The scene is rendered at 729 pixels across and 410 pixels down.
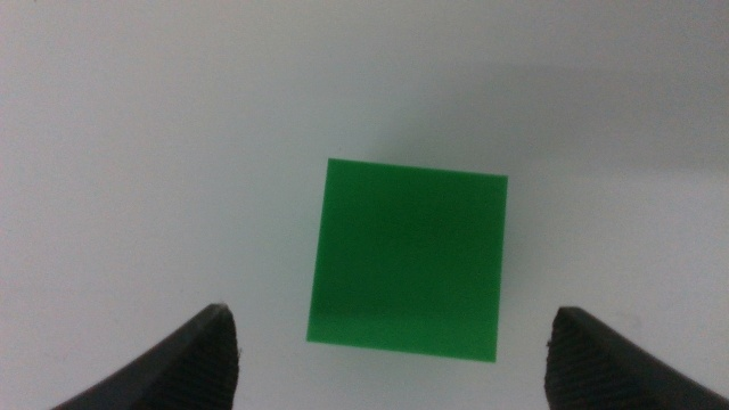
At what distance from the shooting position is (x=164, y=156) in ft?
0.622

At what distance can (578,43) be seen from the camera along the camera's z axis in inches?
7.50

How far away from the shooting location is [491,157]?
0.186 metres

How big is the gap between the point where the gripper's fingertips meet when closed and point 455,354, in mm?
23

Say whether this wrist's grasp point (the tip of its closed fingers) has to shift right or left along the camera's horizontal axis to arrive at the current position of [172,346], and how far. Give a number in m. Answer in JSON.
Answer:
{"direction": "left", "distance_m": 0.041}

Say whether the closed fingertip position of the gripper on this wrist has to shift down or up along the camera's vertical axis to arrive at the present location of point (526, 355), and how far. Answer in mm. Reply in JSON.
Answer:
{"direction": "down", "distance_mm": 21}

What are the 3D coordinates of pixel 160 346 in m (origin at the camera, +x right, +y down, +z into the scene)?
(-0.037, 0.026, 0.094)

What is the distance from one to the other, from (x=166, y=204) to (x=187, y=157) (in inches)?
0.73

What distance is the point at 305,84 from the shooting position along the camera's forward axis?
0.191 metres

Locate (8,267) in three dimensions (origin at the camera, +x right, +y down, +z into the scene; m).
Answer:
(-0.129, 0.023, 0.187)

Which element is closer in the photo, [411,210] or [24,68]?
[411,210]

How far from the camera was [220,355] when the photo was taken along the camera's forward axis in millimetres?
107

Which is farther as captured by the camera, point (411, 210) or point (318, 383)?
point (318, 383)

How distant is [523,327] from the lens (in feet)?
0.588

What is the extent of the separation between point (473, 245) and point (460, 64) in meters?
0.084

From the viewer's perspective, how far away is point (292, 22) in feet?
0.635

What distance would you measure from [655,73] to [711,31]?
0.088 feet

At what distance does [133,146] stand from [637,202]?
182mm

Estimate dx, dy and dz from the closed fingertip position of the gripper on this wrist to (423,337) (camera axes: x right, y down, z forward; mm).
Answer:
(8, 3, 14)

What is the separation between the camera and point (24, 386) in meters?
0.183

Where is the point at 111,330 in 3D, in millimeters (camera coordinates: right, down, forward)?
(-90, 45, 184)

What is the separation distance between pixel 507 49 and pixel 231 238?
0.122 m

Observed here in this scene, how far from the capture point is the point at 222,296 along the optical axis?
7.26 inches

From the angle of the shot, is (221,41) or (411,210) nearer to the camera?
(411,210)

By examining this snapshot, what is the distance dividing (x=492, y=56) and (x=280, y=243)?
0.340 ft
